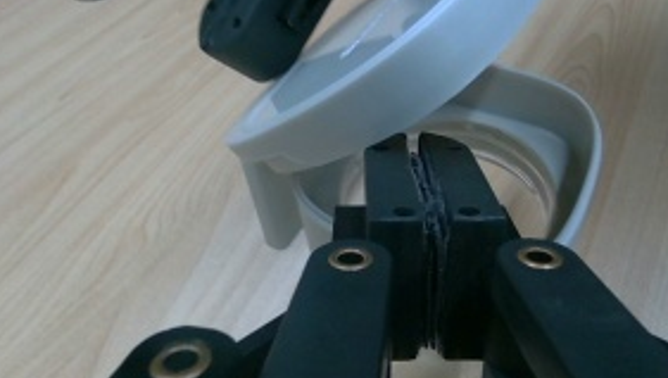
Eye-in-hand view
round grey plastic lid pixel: column 412, row 36
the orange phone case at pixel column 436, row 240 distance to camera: not in this picture
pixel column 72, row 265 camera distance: 26.3 cm
